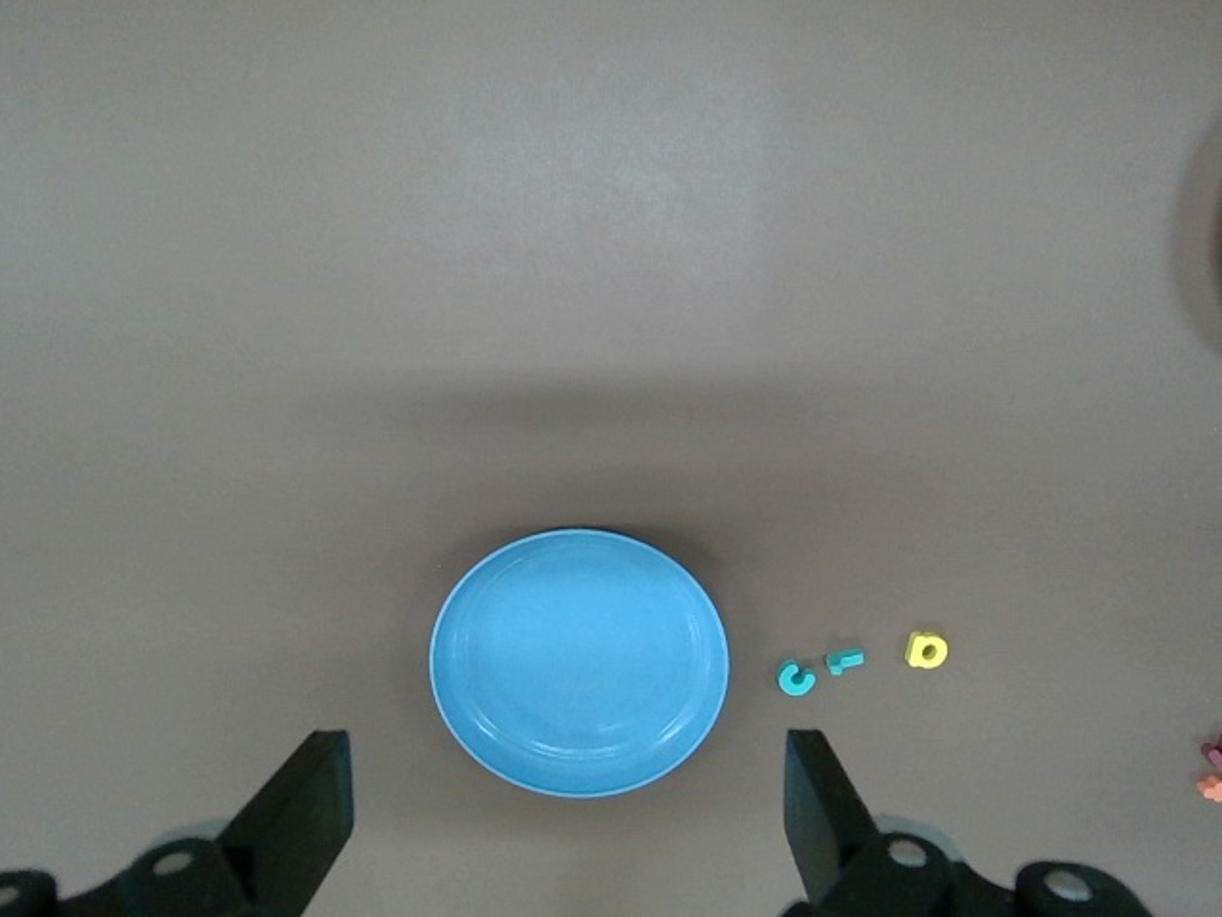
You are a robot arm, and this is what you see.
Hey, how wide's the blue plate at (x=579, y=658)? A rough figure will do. 20 cm
